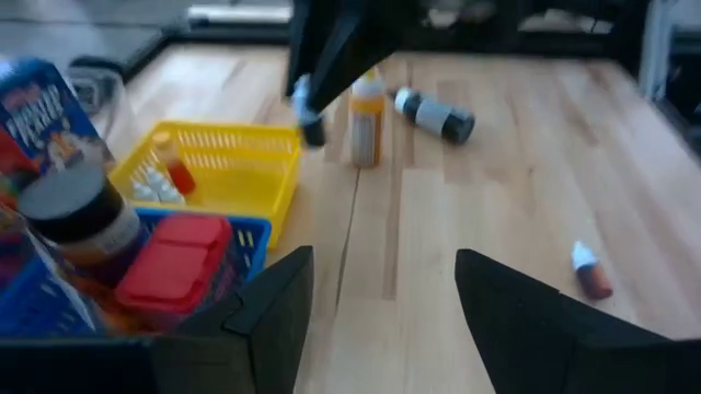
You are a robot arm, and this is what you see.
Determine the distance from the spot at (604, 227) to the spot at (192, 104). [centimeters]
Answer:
49.3 centimeters
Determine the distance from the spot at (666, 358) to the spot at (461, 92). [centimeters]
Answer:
48.1 centimeters
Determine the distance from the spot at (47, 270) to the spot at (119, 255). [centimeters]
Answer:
7.0 centimeters
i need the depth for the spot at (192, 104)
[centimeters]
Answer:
47.2 centimeters
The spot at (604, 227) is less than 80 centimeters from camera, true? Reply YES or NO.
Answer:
YES
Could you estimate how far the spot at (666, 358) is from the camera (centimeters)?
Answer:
4.3 centimeters
